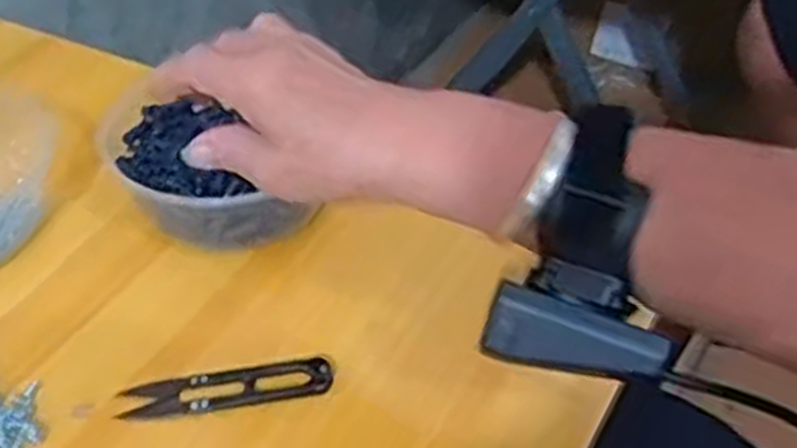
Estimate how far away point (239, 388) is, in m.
0.463
